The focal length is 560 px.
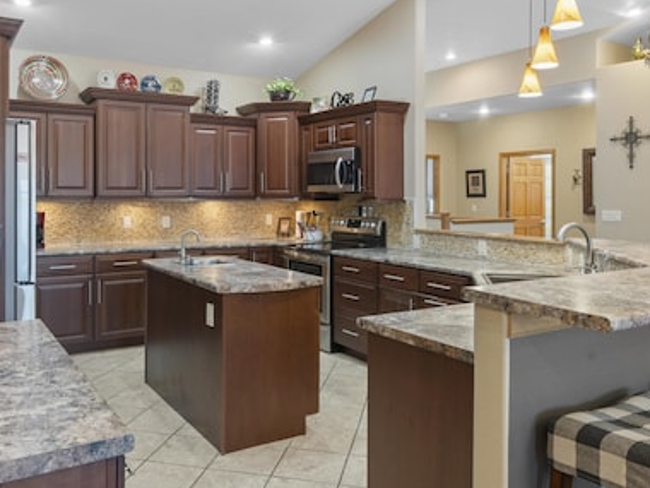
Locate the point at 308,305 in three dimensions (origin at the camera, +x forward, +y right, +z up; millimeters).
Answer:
(3270, -102, -346)

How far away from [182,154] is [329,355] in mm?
2371

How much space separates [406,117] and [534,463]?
12.9 ft

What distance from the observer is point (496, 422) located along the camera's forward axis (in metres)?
1.59

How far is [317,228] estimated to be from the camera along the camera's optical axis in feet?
20.2

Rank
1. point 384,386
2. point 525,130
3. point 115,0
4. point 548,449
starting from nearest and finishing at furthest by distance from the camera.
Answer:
1. point 548,449
2. point 384,386
3. point 115,0
4. point 525,130

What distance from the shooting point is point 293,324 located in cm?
323

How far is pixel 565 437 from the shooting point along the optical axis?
159 centimetres

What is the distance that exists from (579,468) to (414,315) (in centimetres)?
77

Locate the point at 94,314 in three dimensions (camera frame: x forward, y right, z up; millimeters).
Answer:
(4788, -2005, -599)

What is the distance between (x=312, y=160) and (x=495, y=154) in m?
4.83

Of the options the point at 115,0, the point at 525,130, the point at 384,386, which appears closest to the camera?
the point at 384,386

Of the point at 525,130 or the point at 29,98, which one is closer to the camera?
the point at 29,98

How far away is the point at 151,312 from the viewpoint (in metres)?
3.90

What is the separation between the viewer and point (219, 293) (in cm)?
298

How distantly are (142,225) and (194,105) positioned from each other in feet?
4.37

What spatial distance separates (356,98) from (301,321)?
317 cm

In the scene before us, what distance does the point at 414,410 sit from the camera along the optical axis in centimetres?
195

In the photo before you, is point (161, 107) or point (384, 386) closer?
point (384, 386)

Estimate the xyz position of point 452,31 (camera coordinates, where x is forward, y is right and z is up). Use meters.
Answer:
(6.19, 1.42, 2.40)

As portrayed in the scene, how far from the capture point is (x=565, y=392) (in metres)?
1.75

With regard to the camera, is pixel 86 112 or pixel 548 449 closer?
pixel 548 449

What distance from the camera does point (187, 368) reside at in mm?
3415
